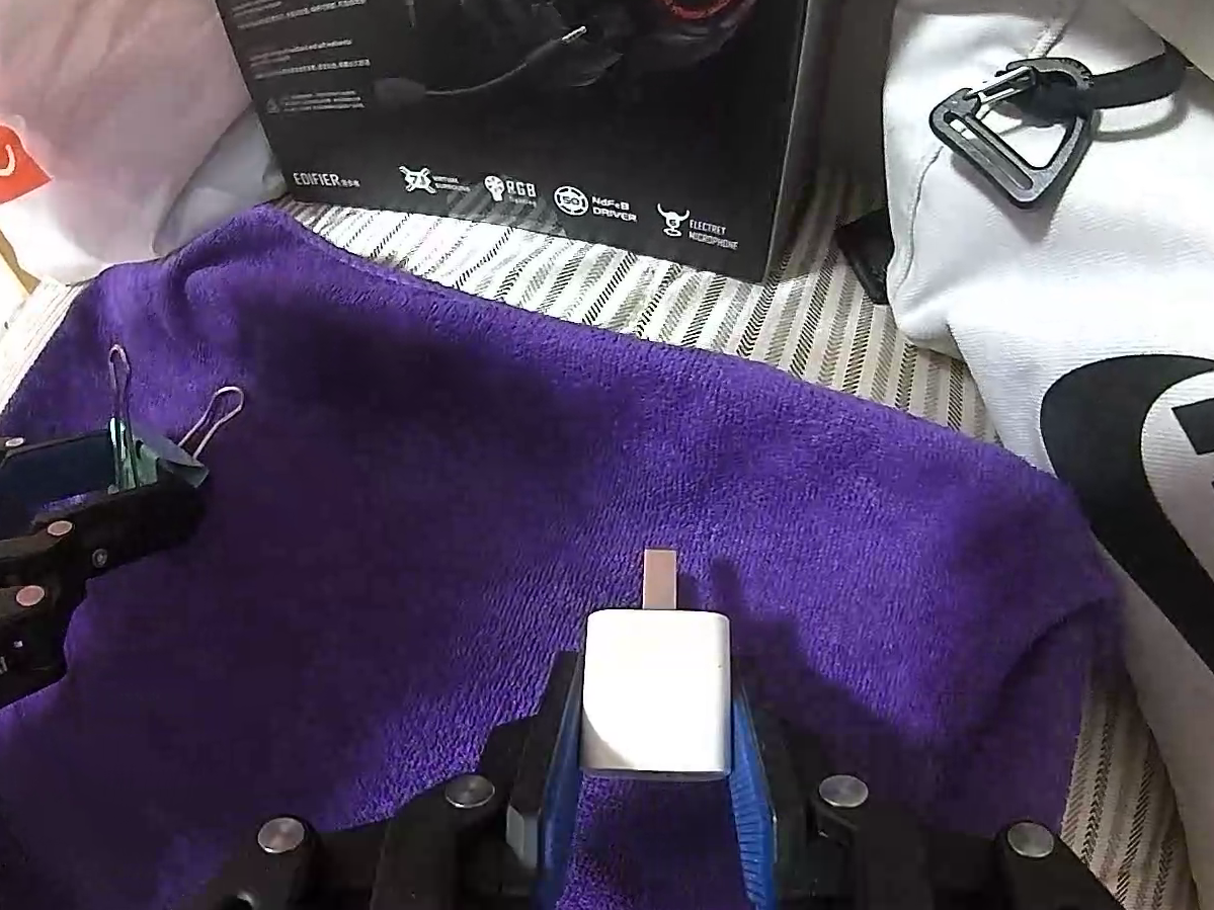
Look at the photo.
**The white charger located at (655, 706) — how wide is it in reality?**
Approximately 1.0 inches.

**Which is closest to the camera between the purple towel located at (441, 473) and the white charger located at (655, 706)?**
That would be the white charger.

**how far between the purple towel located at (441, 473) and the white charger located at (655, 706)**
Estimated: 3.2 inches.

